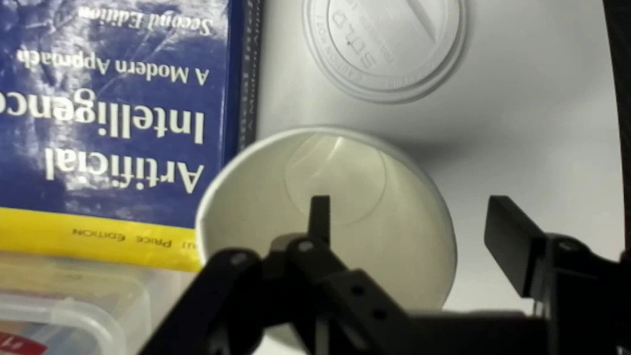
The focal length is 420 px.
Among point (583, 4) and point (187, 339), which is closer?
point (187, 339)

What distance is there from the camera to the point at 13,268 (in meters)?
0.201

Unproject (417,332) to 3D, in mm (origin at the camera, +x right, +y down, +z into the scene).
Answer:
(19, 29, 79)

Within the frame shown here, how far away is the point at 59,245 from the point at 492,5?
258 mm

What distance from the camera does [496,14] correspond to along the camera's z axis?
0.224m

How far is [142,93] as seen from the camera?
197 millimetres

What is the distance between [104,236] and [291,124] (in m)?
0.112

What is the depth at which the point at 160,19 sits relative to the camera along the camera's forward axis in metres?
0.190

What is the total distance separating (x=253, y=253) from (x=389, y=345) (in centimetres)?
5.4

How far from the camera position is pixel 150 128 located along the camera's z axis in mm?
199

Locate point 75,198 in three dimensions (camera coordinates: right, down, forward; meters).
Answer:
(-0.117, 0.010, 0.209)

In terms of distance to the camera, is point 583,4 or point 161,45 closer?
point 161,45

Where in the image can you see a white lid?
(387,28)

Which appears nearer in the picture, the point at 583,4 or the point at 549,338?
the point at 549,338

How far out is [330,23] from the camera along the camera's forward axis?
22.1 cm

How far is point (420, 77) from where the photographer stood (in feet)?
0.745

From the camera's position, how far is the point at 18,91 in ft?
0.662

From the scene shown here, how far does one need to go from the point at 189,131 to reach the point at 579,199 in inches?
8.92
